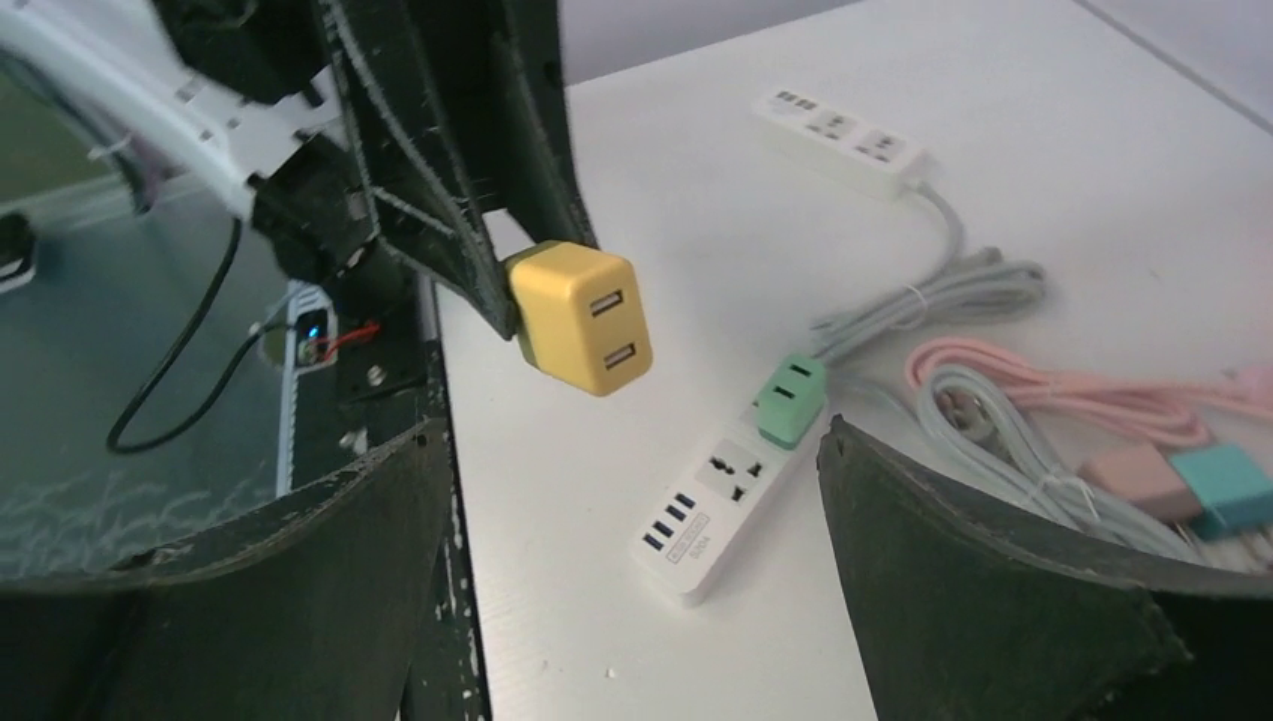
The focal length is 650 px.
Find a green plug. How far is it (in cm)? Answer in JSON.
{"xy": [788, 397], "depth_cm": 37.2}
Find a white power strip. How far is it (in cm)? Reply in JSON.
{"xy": [718, 508], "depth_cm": 38.3}
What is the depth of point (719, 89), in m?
0.666
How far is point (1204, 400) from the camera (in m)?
0.381
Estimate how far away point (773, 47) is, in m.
0.697
